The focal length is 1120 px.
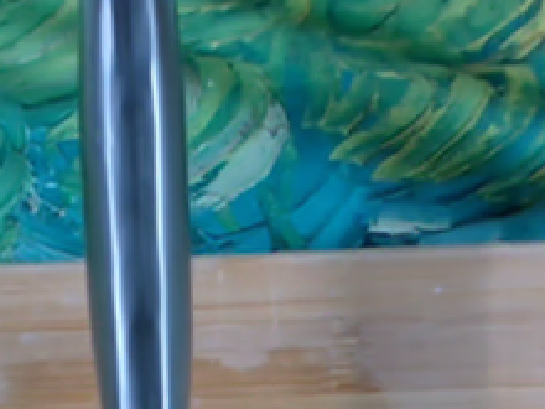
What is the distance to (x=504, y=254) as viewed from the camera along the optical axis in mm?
242

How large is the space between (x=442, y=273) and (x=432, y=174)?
0.107 ft

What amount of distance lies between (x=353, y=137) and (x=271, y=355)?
7.0 cm

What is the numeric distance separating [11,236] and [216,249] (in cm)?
6.0

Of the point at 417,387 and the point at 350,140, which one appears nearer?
the point at 417,387

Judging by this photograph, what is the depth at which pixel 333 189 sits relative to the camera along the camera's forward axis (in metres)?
0.25

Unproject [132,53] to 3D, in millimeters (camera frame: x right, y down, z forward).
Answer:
(-26, -28, 167)

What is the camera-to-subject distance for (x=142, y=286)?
0.536 ft

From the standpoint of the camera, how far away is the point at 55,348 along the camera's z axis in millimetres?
220

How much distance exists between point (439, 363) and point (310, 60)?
0.312 ft

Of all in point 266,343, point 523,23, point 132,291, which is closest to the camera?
point 132,291

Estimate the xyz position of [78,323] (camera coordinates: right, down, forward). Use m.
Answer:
(-0.052, 0.033, 0.223)

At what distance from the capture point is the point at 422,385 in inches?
9.06

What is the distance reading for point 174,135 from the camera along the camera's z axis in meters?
0.17

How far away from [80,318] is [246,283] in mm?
47

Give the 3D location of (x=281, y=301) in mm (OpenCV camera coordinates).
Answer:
(5, 28, 231)

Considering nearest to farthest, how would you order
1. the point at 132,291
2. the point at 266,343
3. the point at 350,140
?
1. the point at 132,291
2. the point at 266,343
3. the point at 350,140

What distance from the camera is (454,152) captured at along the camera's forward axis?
0.26 meters

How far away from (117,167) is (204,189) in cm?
8.2

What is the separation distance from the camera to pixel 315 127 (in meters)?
0.25

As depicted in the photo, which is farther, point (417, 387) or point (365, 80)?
point (365, 80)

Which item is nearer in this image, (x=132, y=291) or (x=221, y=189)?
(x=132, y=291)

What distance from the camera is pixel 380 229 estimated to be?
0.25 meters
